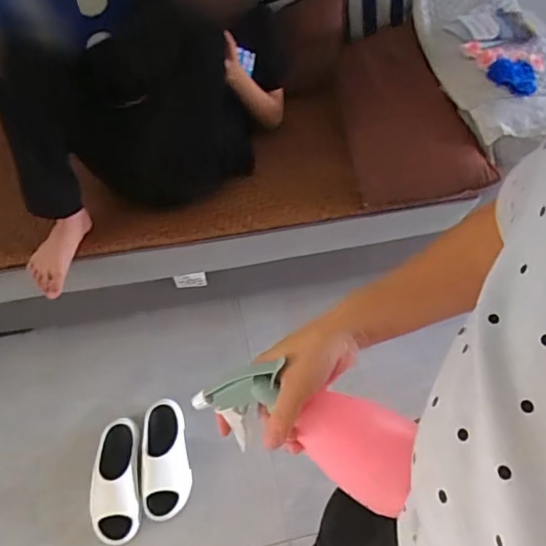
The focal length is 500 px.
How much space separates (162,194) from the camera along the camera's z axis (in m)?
1.538

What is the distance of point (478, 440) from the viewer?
0.216 meters

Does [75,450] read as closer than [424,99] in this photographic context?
Yes

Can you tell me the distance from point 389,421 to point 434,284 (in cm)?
12.9

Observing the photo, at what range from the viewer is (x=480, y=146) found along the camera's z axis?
1.229 metres

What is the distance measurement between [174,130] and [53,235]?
0.475 metres

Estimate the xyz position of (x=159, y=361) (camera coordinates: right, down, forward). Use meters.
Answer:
(-0.300, 0.234, 1.326)

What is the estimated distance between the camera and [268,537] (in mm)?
1160

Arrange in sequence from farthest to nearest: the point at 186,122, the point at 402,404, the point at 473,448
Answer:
the point at 186,122 → the point at 402,404 → the point at 473,448

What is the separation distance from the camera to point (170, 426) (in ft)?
4.108

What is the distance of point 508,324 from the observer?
225mm

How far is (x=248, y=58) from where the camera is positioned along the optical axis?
126.1cm

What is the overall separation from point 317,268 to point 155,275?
1.416 ft

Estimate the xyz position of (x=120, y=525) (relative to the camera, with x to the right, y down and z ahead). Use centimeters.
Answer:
(-33.7, 56.1, 111.3)

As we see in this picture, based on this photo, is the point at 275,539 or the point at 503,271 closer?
the point at 503,271

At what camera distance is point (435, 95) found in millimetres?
1493

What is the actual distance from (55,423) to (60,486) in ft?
0.491

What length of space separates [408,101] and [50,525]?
146.8 centimetres

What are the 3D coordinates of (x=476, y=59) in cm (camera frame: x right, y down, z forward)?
(52.2, -54.8, 129.1)

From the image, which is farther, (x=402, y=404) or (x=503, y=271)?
(x=402, y=404)

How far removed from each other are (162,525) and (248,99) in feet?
3.425

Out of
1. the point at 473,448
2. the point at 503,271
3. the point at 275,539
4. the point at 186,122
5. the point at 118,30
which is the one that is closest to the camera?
the point at 473,448

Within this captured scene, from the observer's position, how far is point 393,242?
1349 mm
